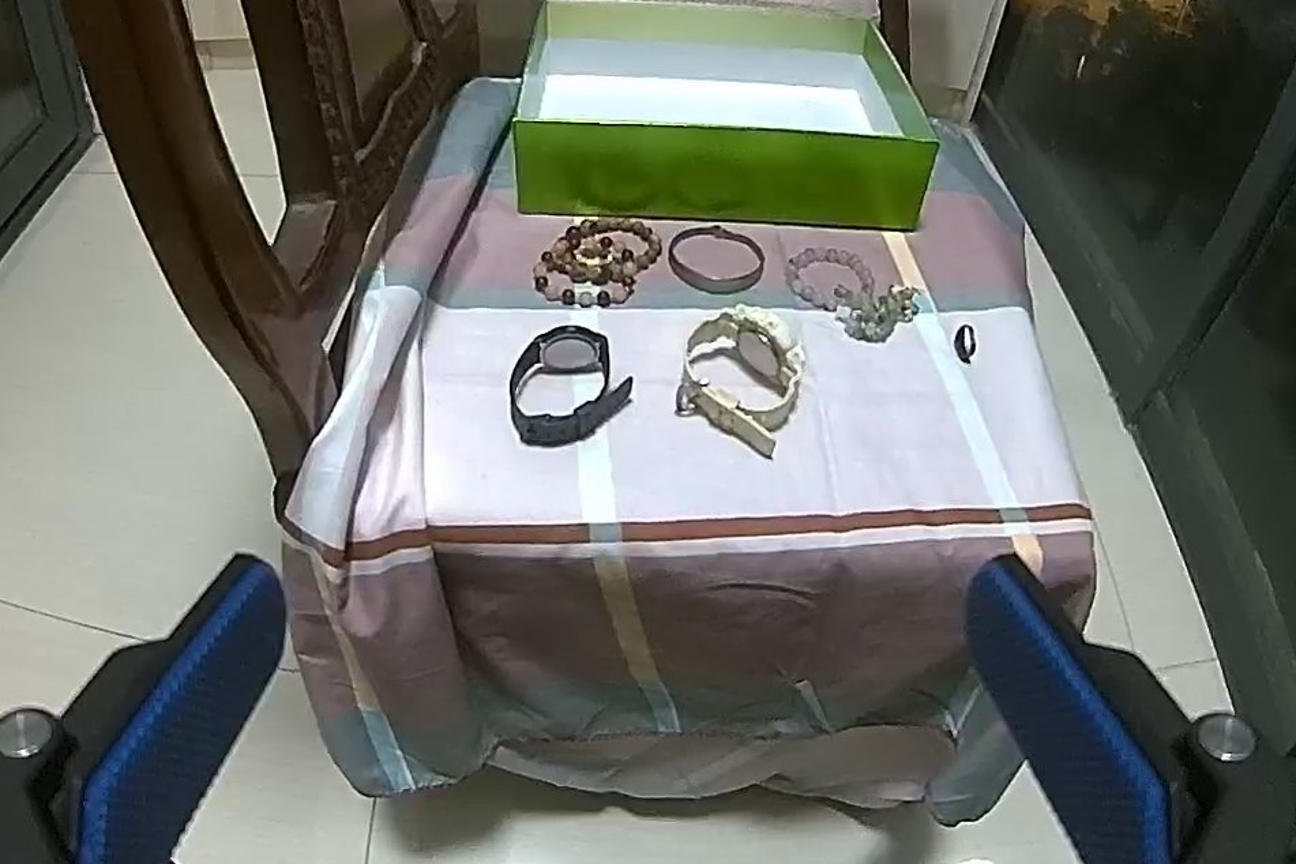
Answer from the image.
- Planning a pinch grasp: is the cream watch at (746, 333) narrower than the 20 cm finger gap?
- yep
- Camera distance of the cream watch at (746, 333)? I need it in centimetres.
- approx. 45.5 cm
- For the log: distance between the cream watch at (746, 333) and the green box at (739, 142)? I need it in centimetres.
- approx. 12.7 cm
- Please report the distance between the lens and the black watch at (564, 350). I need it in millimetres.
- approx. 444 mm
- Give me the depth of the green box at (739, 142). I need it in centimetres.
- approx. 50.5 cm
